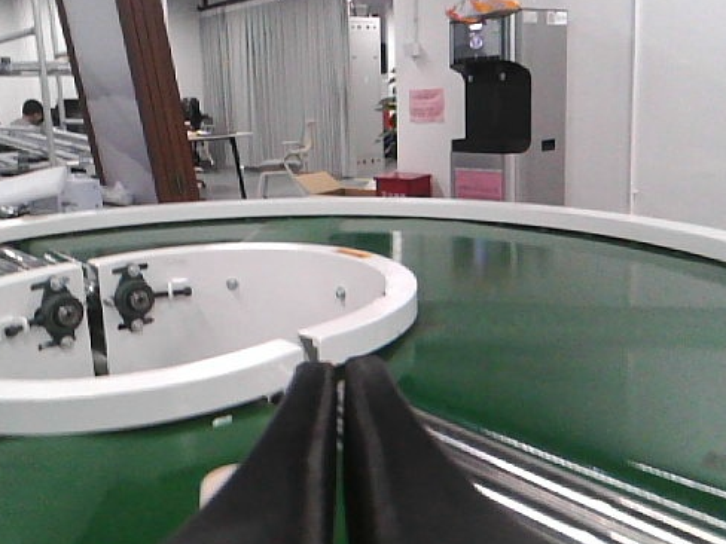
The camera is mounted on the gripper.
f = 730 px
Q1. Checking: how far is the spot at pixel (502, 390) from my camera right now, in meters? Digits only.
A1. 0.696

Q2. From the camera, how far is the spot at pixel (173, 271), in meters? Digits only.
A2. 1.159

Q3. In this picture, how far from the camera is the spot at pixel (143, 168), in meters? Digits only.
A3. 2.132

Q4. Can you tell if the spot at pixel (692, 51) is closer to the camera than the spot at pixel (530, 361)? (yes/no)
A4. No.

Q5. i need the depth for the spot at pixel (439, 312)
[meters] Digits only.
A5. 0.937

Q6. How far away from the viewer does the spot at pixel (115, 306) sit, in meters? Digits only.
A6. 1.118

